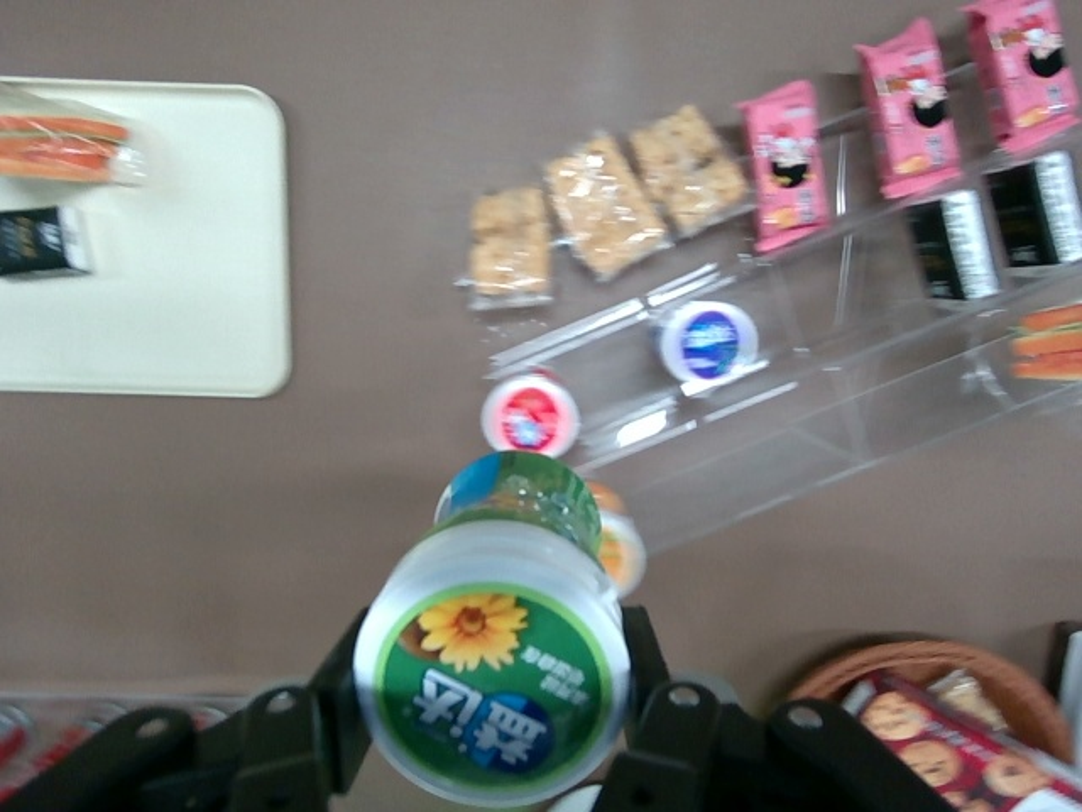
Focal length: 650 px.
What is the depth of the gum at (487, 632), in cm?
12.5
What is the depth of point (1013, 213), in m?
0.459
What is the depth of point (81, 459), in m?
0.604
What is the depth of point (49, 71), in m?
0.556
